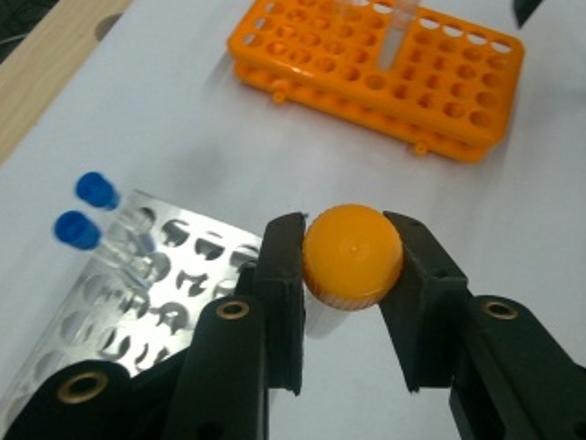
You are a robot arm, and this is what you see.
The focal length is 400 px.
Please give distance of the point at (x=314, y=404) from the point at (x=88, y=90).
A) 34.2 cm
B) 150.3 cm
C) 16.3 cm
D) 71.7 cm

A

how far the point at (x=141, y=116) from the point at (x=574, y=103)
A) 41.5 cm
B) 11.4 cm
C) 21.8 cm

A

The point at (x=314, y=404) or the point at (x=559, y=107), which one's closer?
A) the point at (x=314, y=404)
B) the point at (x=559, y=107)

A

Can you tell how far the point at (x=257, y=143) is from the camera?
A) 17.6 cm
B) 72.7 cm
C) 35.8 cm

C

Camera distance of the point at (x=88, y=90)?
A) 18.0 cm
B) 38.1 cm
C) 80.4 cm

B

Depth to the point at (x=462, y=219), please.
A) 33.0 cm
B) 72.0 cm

A

